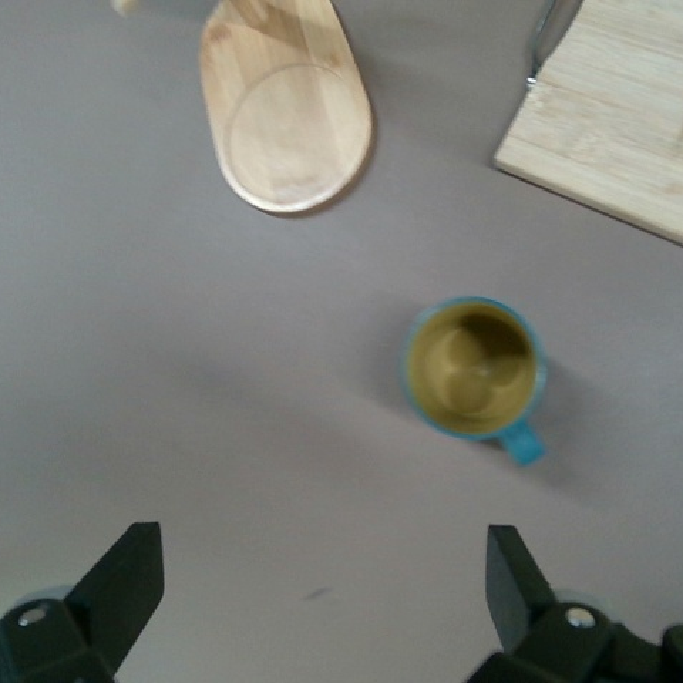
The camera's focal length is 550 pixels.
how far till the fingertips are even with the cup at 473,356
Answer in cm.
I'd say 25.1 centimeters.
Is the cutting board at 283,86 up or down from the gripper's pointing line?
You'd move up.
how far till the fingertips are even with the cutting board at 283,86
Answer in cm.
I'd say 32.5 centimeters.
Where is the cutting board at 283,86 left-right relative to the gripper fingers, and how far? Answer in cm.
About 5.4 centimeters left, I think.
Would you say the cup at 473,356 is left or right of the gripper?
Right, I think.
